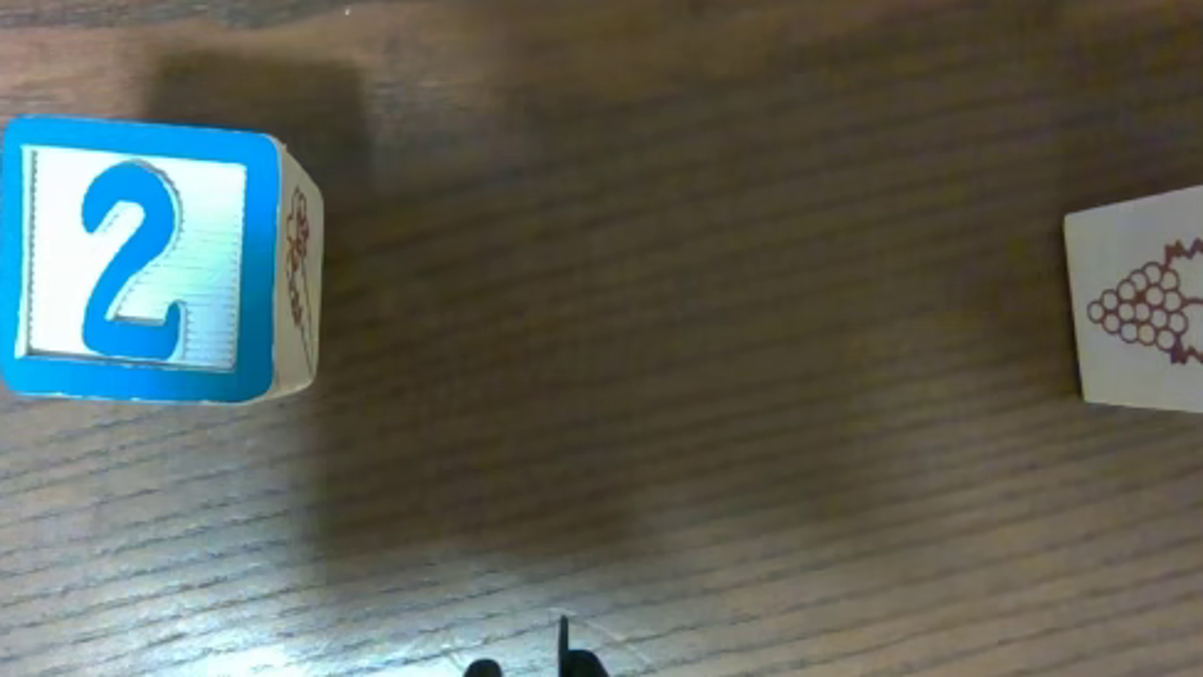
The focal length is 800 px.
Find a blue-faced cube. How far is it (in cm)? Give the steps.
Location: (159, 216)
Opposite edges: (153, 401), (165, 127)
Span in the image = √((165 - 153)² + (401 - 127)²) = 274 px
Actual span ≈ 2.9 cm
Depth = focal length · actual span / span in the image = 800 · 2.9 / 274 = 8.5 cm
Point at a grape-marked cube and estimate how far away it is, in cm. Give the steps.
Location: (1191, 263)
Opposite edges: (1189, 191), (1189, 408)
Span in the image = 408 - 191 = 217 px
Actual span ≈ 2.9 cm
Depth = focal length · actual span / span in the image = 800 · 2.9 / 217 = 10.7 cm
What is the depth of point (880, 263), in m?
0.124
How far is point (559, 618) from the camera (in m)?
0.125
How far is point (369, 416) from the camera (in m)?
0.120
